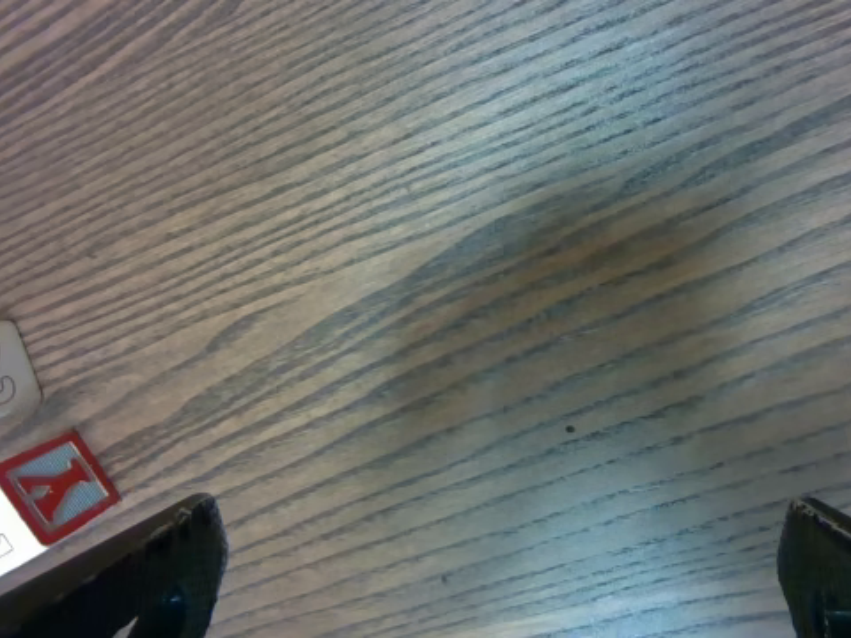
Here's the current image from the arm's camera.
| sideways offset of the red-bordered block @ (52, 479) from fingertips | 142 mm left |
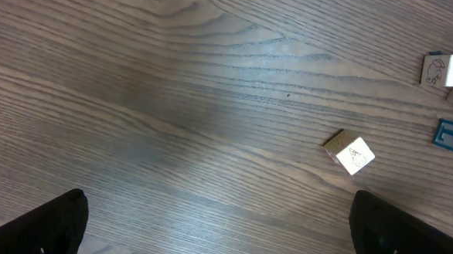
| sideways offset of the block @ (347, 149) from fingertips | 132 mm right |
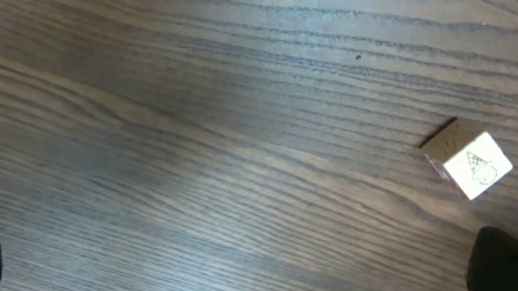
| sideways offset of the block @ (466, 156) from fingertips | 133 mm right |
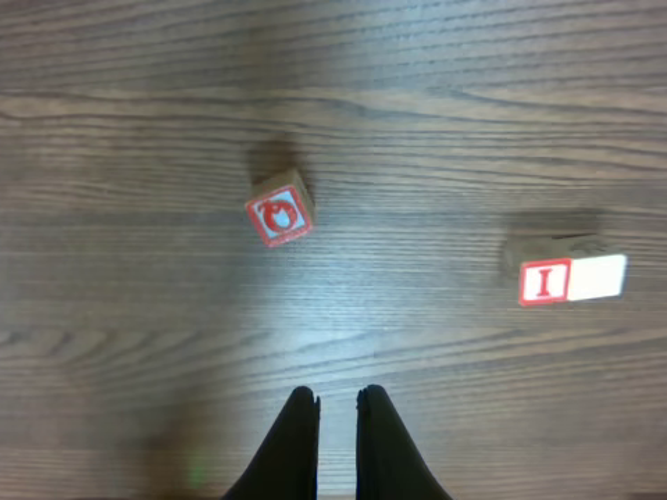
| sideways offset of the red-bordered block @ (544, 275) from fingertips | 127 mm right |
